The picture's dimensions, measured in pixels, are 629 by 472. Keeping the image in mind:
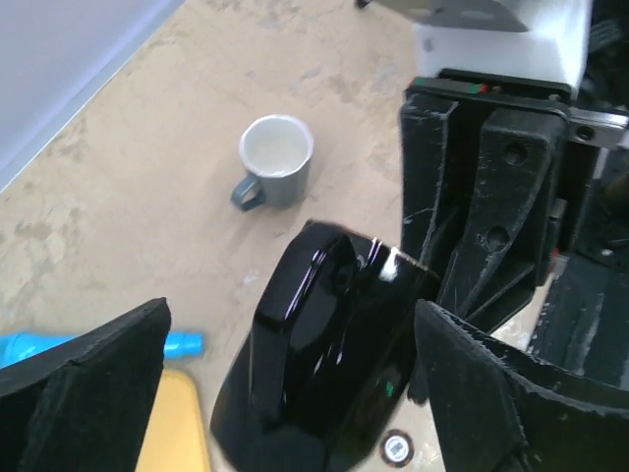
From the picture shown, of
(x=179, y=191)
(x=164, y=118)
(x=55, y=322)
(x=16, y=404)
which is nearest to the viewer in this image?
(x=16, y=404)

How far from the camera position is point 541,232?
16.0 centimetres

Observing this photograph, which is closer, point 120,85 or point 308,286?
point 308,286

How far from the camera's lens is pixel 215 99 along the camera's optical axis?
0.638 metres

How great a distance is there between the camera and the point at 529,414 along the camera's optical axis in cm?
7.1

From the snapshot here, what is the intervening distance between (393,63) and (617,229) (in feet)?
1.332

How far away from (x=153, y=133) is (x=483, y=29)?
1.828 ft

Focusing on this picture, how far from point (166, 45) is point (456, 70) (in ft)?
2.086

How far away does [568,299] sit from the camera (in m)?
0.544

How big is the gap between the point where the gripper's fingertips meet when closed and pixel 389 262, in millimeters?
39

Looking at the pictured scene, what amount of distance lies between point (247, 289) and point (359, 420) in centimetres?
39.9

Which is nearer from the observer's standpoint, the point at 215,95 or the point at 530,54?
the point at 530,54

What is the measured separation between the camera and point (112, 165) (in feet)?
1.931

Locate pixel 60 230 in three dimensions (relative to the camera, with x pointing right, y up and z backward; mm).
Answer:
(-333, 7, -550)

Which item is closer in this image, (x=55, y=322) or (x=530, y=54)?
(x=530, y=54)

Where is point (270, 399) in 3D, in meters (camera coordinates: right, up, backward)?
(-0.015, -0.056, -0.145)

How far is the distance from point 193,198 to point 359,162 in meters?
0.238

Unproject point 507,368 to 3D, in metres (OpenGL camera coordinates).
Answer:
(0.039, -0.027, -0.086)

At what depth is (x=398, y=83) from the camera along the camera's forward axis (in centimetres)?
66.5

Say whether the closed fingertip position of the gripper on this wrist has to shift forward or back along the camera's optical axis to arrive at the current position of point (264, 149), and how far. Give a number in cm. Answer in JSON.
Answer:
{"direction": "forward", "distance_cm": 34.5}

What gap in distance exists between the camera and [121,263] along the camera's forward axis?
0.538m

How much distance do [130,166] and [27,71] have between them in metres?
0.180

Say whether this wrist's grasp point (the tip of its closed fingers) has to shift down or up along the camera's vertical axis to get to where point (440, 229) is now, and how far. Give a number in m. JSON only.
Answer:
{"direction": "up", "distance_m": 0.028}

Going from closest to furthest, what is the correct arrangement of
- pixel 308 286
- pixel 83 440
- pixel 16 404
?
1. pixel 16 404
2. pixel 83 440
3. pixel 308 286

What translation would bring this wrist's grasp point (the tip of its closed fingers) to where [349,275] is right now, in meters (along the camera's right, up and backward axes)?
(0.020, 0.012, -0.001)

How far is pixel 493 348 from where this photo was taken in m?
0.098

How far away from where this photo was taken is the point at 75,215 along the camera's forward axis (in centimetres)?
55.8
